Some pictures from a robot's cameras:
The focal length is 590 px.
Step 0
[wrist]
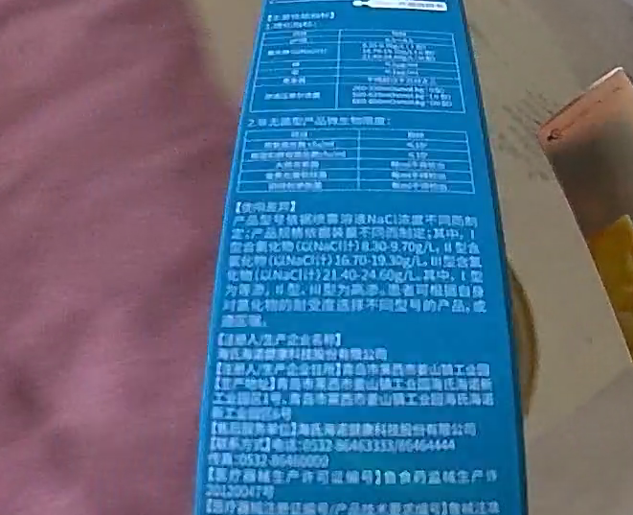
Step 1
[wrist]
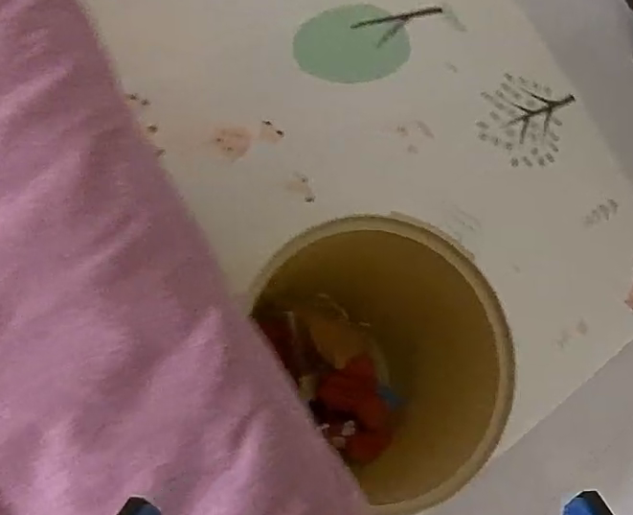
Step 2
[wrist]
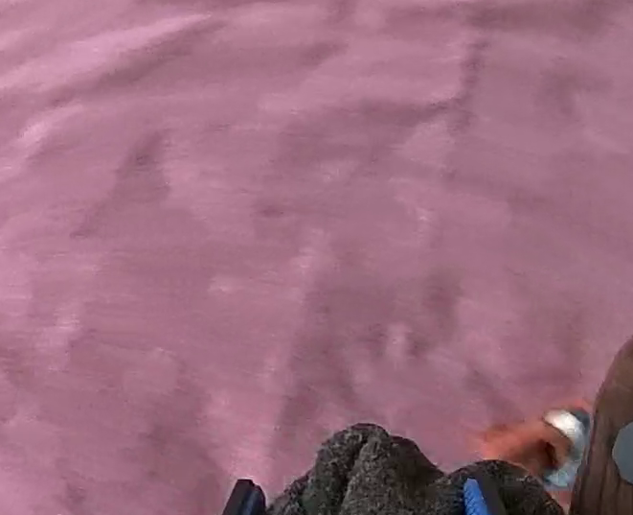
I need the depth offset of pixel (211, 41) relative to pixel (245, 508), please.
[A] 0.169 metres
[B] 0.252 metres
A
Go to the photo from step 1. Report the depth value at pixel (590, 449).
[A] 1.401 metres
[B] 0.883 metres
B
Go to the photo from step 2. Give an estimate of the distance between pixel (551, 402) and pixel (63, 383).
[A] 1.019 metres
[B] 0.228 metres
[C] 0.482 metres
B
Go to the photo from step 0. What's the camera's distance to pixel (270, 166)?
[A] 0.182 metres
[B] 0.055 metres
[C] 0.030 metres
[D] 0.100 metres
D
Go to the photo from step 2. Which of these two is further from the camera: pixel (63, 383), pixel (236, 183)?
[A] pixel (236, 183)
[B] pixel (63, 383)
A
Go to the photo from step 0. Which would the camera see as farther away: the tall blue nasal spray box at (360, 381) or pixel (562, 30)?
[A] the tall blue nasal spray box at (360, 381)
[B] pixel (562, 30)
B
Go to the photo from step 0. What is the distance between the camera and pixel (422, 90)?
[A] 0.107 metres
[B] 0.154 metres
A
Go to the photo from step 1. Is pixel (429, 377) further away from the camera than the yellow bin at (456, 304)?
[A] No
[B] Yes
B
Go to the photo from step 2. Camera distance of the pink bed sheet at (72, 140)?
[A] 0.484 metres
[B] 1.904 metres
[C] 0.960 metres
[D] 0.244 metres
D
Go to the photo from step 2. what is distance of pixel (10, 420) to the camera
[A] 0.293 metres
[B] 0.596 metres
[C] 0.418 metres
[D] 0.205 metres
D
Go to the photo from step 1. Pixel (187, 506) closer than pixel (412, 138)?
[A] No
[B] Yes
B
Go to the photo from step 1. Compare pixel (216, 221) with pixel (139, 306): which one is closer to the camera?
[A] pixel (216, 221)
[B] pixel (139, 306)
B
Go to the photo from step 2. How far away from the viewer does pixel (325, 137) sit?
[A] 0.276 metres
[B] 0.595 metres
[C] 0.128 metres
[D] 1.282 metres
A
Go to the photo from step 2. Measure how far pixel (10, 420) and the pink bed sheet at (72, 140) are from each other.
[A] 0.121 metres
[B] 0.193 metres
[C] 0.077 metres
A
